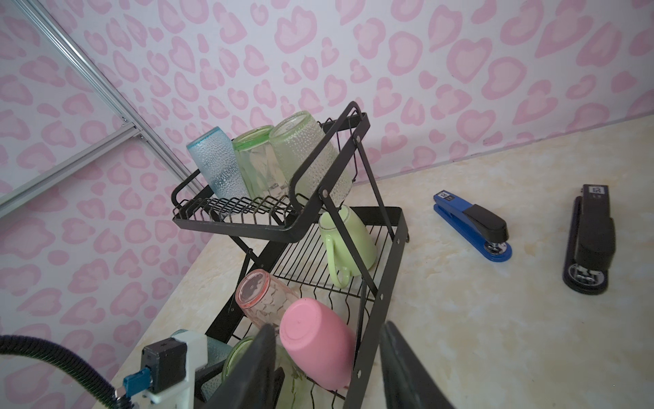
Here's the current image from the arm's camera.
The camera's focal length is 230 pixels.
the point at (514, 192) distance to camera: 16.2 inches
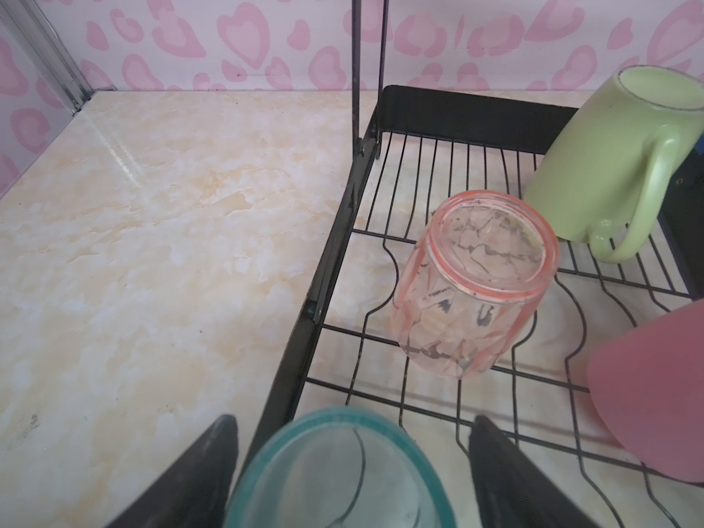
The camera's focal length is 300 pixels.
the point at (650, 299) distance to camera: 9.3 inches
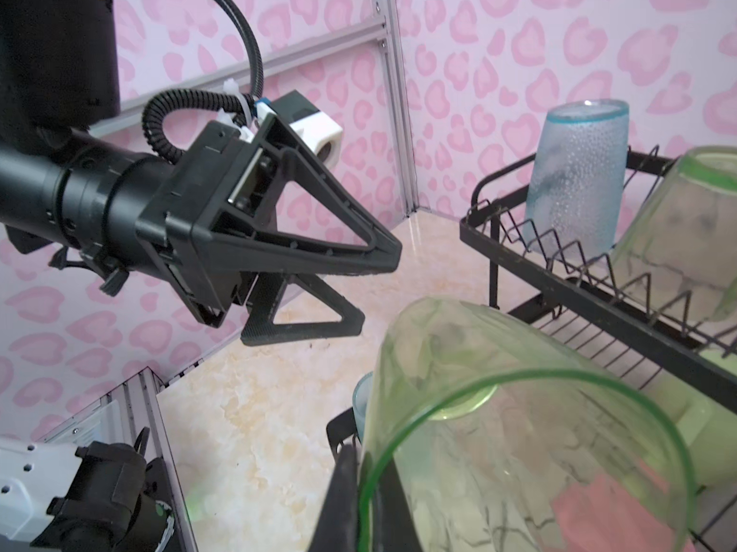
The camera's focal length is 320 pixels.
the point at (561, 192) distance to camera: 11.2 inches
